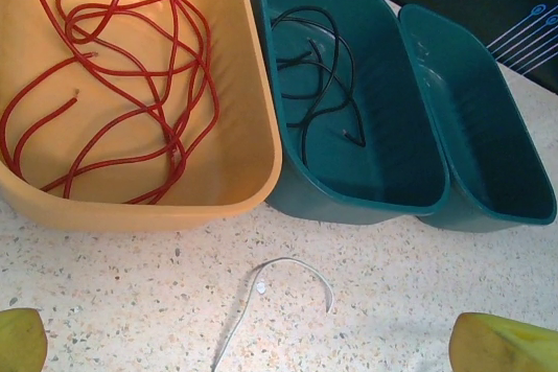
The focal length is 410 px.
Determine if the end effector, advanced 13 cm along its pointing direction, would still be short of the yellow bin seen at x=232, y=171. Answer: Yes
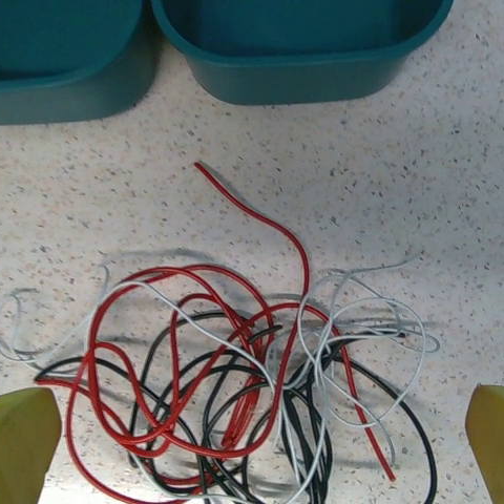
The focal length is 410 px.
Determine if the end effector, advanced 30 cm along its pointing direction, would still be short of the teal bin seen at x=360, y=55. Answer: No
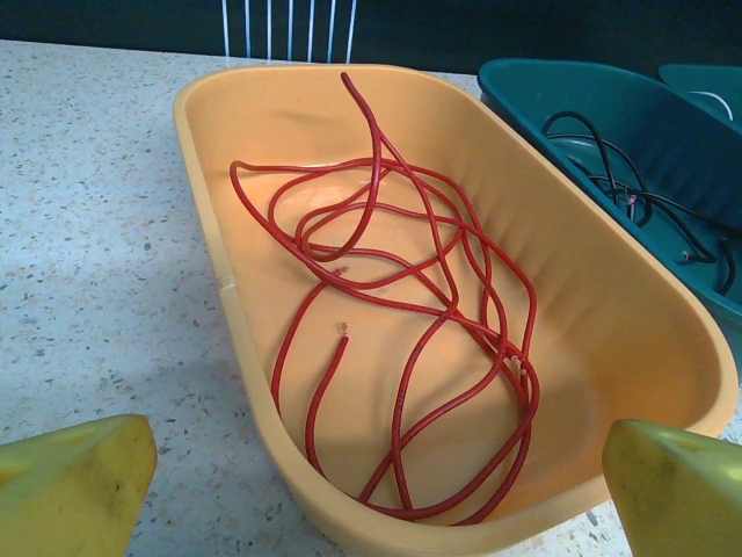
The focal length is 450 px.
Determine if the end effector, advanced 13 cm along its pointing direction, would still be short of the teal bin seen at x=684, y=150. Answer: Yes
